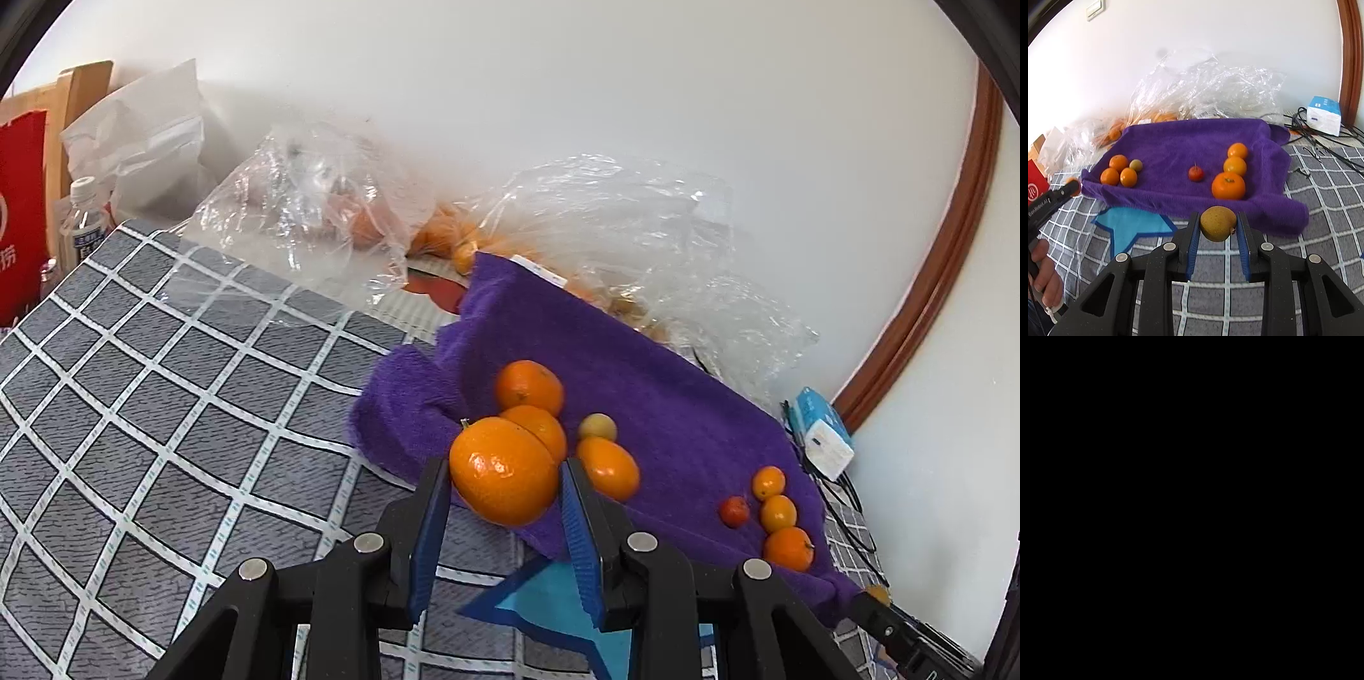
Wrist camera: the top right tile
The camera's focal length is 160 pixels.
What's the minimum gripper opening that fits around the small red fruit at (1196, 174)? Use cm. Digits only.
2.4

I'm curious how wide the brownish-yellow fruit at (1218, 223) is. Use cm. Digits only.
2.6

Could you figure out which of the brownish-yellow fruit at (1218, 223) and the towel at (1176, 144) is farther away?
towel

Determine the distance from the brownish-yellow fruit at (1218, 223) to the checked bedspread at (1331, 206). Use cm. Digits only.
17.0

Depth of the small red fruit at (1196, 174) from the viewer? Use cm. Digits only.
23.2

